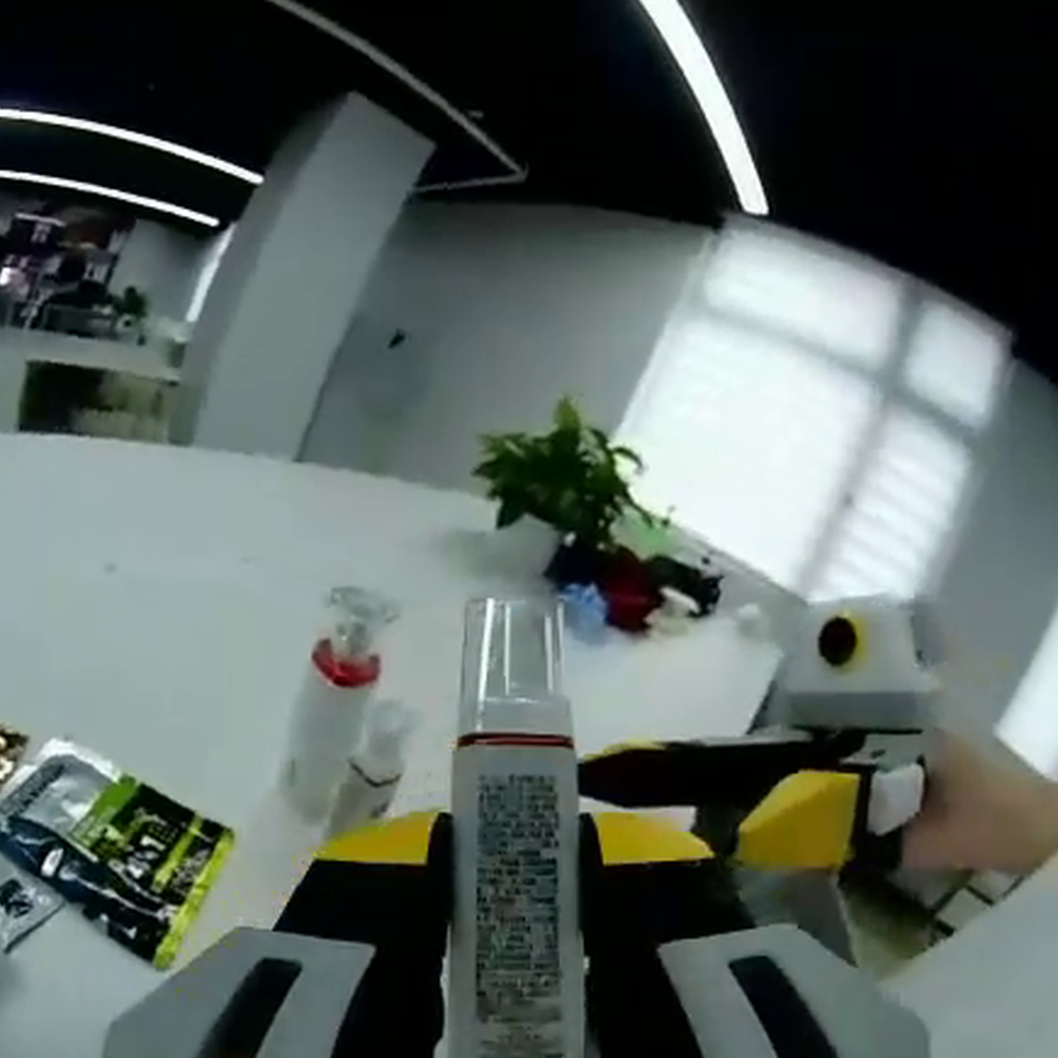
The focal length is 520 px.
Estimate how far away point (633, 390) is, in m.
2.341
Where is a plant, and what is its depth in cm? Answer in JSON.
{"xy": [563, 475], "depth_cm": 107.7}
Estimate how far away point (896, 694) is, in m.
0.173
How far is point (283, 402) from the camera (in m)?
2.629
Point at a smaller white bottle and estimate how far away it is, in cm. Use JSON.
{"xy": [346, 662], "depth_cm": 30.2}
